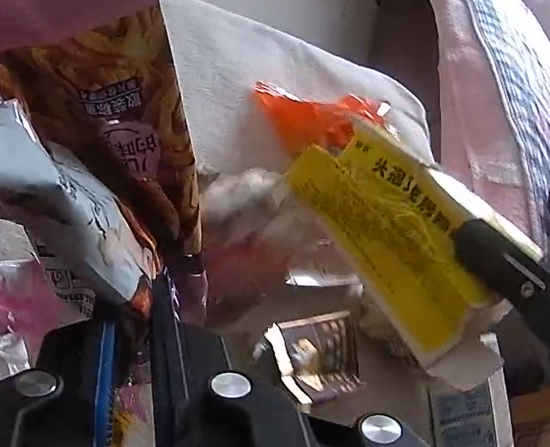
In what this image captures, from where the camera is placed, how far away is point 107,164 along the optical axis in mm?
109

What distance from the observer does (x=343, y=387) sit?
0.894 ft

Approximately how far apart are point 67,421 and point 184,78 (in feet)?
0.892

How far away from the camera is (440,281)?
182 mm

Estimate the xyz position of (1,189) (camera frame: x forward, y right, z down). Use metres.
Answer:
(0.070, -0.044, -0.005)

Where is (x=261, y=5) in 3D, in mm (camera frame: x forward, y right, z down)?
(1293, -15, -614)

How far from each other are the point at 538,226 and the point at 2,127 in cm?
59.1

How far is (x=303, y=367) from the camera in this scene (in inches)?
9.99

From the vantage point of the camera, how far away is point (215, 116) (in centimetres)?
31.2

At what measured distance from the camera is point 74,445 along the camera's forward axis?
0.067 meters

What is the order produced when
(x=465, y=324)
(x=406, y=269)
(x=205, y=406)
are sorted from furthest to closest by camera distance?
(x=406, y=269), (x=465, y=324), (x=205, y=406)

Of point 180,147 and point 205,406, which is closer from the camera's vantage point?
point 205,406

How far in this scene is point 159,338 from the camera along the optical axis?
0.309 feet

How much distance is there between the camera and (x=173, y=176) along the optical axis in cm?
12.1

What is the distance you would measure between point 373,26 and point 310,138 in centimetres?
158.4

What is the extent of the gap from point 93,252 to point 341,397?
0.243 meters

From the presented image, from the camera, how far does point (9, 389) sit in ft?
0.229

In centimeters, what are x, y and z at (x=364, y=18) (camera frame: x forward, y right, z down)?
(170.0, 37.3, -74.1)

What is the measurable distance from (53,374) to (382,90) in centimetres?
45.1

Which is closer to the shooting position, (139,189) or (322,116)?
(139,189)

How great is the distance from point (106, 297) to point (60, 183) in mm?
27

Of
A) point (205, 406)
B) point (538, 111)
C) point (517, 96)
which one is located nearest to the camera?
point (205, 406)

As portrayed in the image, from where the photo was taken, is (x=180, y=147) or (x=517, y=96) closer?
(x=180, y=147)
